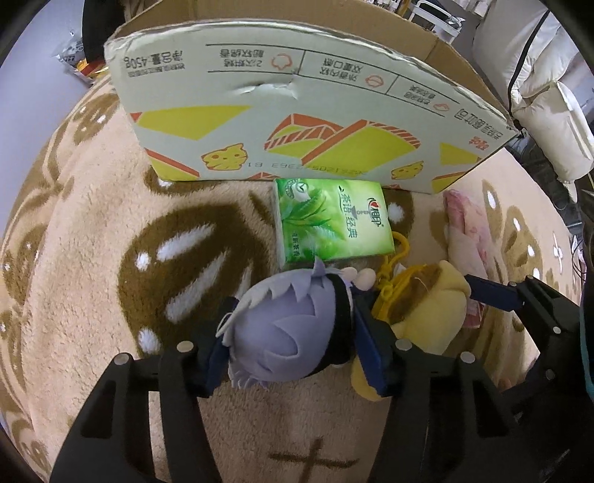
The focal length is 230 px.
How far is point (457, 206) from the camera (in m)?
0.178
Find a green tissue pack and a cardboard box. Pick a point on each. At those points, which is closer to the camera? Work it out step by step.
Green tissue pack: at (334, 223), depth ≈ 13.1 cm
Cardboard box: at (297, 112), depth ≈ 9.4 cm
Comparison: 9.4 < 13.1
Closer: cardboard box
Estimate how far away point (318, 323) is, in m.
0.088
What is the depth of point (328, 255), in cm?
12.7
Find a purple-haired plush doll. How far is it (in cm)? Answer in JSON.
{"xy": [293, 327], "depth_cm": 8.4}
